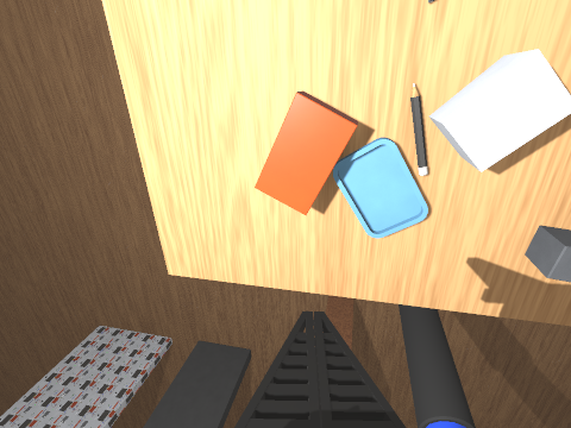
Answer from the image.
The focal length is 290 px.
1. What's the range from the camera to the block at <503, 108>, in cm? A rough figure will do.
Depth: 23 centimeters.
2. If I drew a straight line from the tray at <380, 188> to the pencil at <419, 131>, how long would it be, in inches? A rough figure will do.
They're about 3 inches apart.
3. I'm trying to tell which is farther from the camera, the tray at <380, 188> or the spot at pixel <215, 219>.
The spot at pixel <215, 219> is further away.
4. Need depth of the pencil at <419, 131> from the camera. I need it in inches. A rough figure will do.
That's 12 inches.
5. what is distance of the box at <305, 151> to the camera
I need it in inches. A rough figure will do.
Roughly 12 inches from the viewpoint.
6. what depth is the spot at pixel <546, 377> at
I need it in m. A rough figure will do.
Around 1.39 meters.
